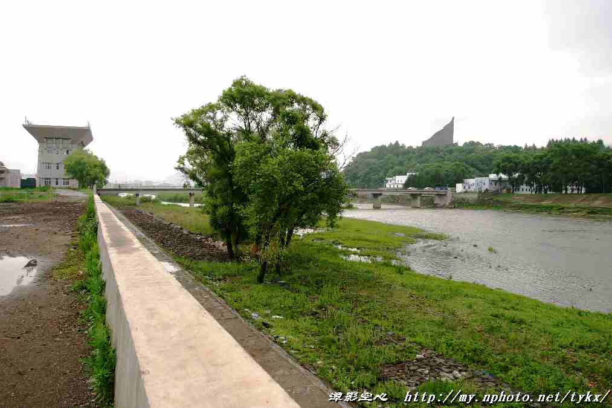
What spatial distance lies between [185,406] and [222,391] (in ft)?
1.14

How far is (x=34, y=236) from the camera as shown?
19.6 m

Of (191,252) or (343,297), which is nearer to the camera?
(343,297)

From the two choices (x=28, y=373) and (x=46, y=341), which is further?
(x=46, y=341)

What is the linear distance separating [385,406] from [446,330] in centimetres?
434

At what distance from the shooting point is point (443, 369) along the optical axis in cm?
750

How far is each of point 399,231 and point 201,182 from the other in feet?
79.4

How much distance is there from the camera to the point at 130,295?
227 inches

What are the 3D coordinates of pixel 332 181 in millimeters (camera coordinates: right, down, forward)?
(989, -855, 13312)

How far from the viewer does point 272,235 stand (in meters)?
13.8

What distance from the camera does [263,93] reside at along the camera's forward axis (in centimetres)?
1750

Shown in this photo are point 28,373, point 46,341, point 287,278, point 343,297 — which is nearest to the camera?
point 28,373

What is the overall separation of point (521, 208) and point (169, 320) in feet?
282

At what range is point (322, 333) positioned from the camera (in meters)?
9.05

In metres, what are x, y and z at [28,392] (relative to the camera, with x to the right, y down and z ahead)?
(-4.20, 2.85, 5.41)

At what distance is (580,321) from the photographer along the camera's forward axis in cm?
1119

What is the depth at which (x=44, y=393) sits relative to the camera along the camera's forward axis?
540 cm

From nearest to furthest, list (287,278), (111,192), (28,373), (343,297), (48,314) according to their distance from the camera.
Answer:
(28,373), (48,314), (343,297), (287,278), (111,192)

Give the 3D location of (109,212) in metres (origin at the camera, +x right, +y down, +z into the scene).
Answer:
(-12.53, 0.54, 22.75)

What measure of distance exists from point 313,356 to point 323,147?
10696 millimetres

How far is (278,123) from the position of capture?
16.2 metres

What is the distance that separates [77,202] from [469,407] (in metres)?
48.8

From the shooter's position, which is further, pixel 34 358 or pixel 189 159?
pixel 189 159
